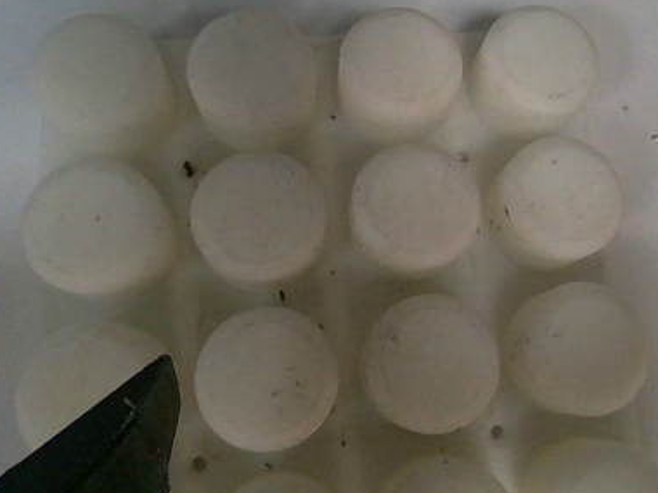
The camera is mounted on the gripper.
> quick q: the spot at 509,160 under 3 in from the cam? Return a boolean.
False
> The spot at 127,376 is how far from the spot at 78,481? Use a full sentence.
Taking depth into account, the spot at 78,481 and the spot at 127,376 are 2.3 in apart.
> From the viewpoint of this shot, is the spot at 501,116 under 10 in away? Return a boolean.
True
> Tell me the distance from the camera to the spot at 151,279. Use a full sentence.
Measured from the camera, the spot at 151,279 is 5.7 in away.
> Give the depth of the spot at 187,275 relative to the camera. Tell me briefly.
The depth of the spot at 187,275 is 6.0 in.
